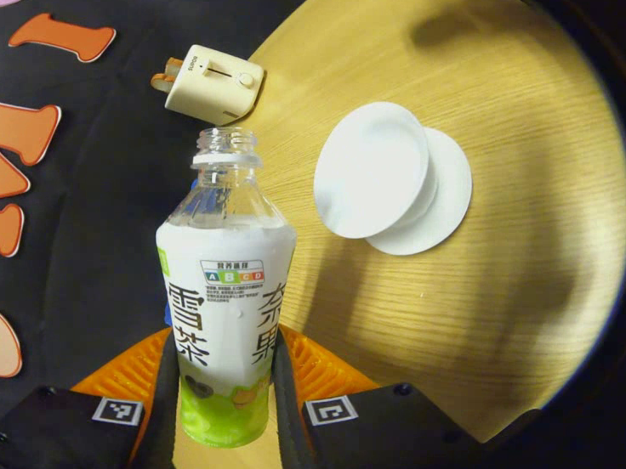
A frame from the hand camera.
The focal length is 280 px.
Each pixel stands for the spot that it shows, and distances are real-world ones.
The distance of the spot at pixel [344, 324] from the spot at pixel [2, 125] is about 73.6 centimetres.
The camera is separated from the spot at pixel [46, 213] by 35.3 centimetres.
Going straight from the spot at pixel [349, 251] to the spot at pixel [207, 373] covers 13.2 centimetres.
